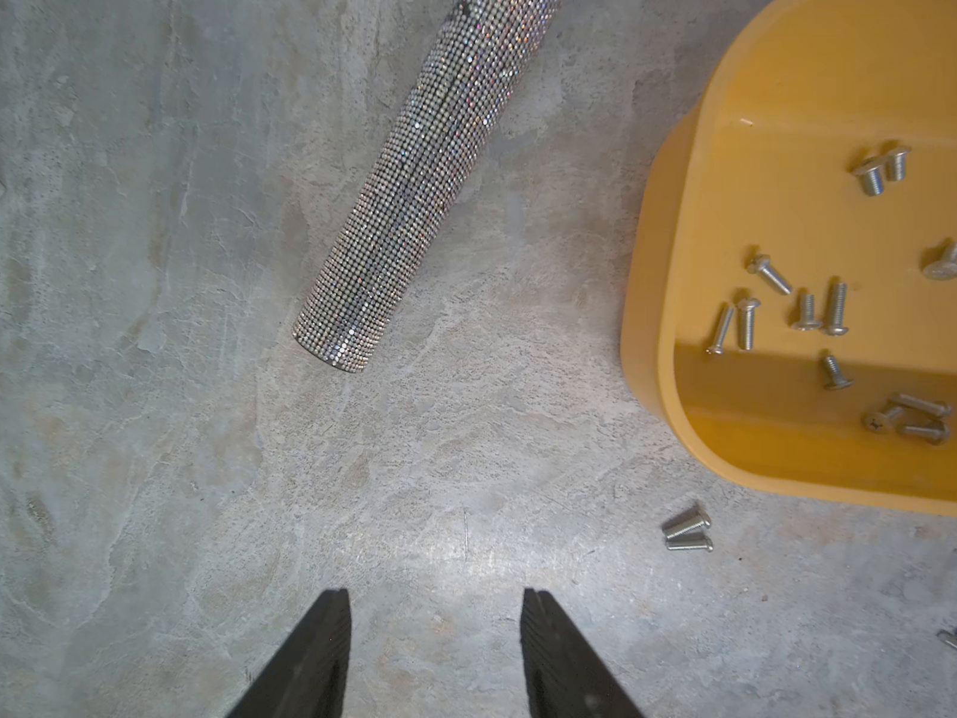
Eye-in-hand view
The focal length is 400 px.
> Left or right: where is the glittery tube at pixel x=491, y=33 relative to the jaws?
Looks like right.
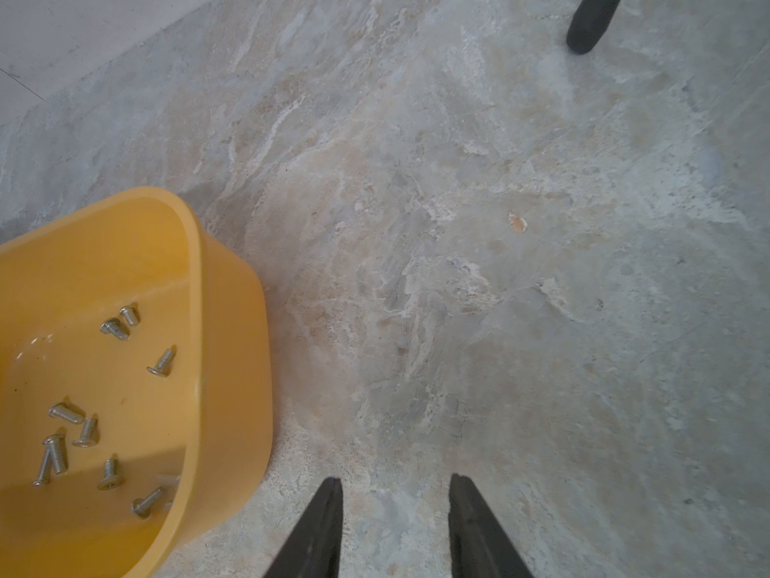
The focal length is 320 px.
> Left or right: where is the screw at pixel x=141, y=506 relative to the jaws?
Looks like left.
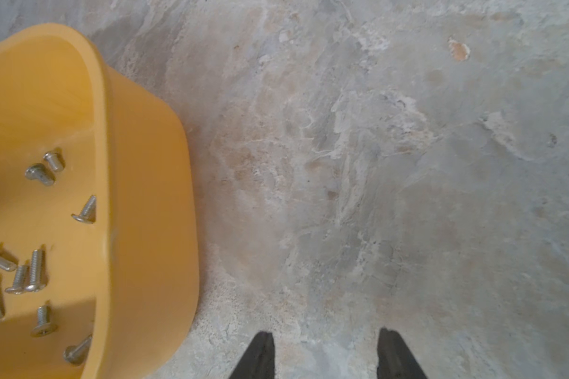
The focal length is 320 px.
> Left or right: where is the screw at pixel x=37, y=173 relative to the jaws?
Looks like left.
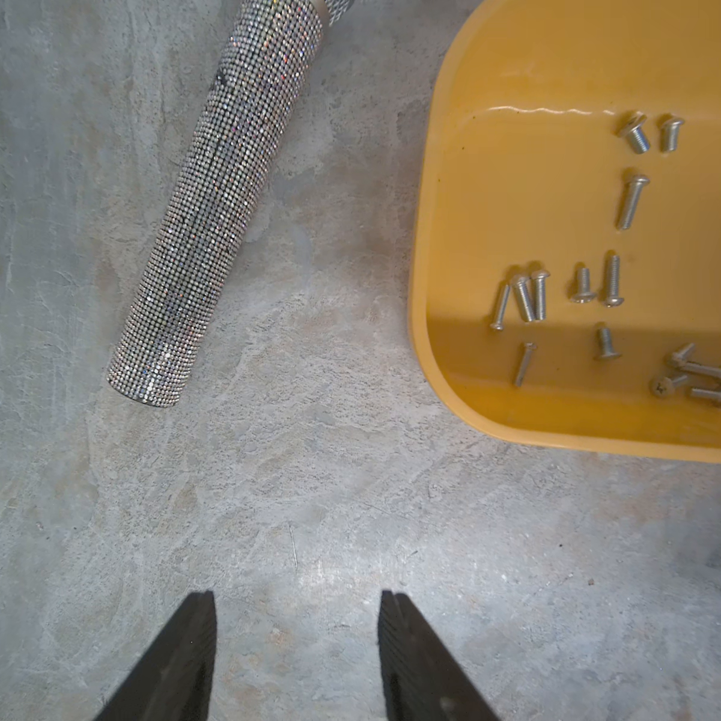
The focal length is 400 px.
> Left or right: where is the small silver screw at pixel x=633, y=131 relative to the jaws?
Looks like right.
